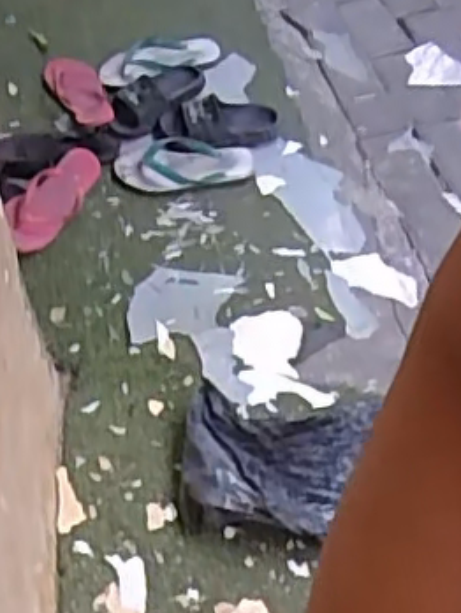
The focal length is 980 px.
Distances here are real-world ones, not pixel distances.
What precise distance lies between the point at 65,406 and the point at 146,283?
244 mm

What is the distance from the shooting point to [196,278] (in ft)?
5.434

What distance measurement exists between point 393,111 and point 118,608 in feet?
3.586

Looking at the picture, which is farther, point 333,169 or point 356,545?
point 333,169

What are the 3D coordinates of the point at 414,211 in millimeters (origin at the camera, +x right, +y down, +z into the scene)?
(336, -176, 1806)

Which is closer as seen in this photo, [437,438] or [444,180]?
[437,438]

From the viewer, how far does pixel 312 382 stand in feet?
5.144

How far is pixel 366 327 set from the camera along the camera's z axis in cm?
162.4

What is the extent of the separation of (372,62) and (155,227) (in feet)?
2.190

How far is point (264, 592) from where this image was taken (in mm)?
1374

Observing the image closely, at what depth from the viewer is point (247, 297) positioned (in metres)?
1.648

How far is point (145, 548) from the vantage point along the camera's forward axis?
4.638 feet

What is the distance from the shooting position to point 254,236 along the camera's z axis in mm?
1729

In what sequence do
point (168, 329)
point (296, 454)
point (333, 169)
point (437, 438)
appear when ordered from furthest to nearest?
point (333, 169), point (168, 329), point (296, 454), point (437, 438)

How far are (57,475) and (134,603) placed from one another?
20.8 cm

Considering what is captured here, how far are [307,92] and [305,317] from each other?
21.93 inches

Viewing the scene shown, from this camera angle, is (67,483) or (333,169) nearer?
(67,483)

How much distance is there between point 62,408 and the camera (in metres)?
1.529

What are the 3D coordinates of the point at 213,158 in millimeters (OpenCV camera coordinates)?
(-31, -274, 1805)

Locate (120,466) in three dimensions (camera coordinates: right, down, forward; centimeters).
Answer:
(-16.1, 23.0, 147.2)

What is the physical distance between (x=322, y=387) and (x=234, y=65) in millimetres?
762

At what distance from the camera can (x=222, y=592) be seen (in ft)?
4.500

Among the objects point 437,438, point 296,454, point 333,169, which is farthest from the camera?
point 333,169
